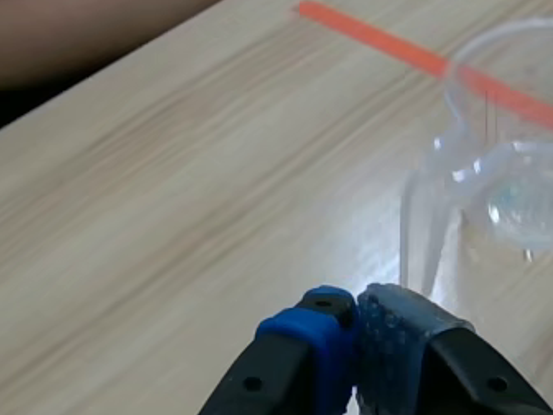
line length the surface at (433, 216) to the empty cup @ (534, 153)	104 mm.
line length the surface at (492, 219) to the surface at (326, 203)	102 mm.
the empty cup @ (534, 153) camera range	275 mm.
the surface at (492, 219) camera depth	339 mm.
Euclidean the surface at (471, 221)–the surface at (79, 312)	228 mm.
depth reading for the surface at (135, 264)	389 mm.
distance camera to the surface at (79, 312)	371 mm.
